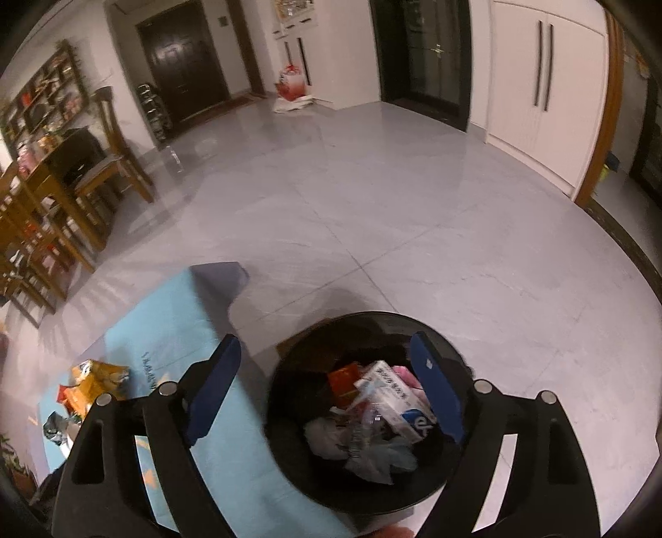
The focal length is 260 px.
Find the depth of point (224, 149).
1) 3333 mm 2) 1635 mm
2
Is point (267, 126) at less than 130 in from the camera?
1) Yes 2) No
1
